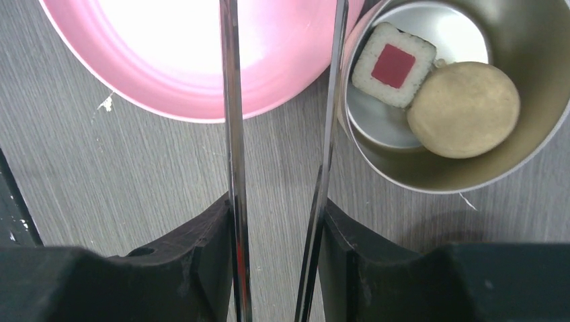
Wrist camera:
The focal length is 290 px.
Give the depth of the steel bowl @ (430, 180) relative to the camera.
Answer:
0.171 meters
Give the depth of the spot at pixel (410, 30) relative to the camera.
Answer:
0.194 meters
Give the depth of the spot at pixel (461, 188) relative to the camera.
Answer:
0.161 meters
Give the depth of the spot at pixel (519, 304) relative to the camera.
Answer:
0.030 meters
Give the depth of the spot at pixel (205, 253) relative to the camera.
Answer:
0.079 meters
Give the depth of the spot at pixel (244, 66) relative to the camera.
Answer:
0.200 meters
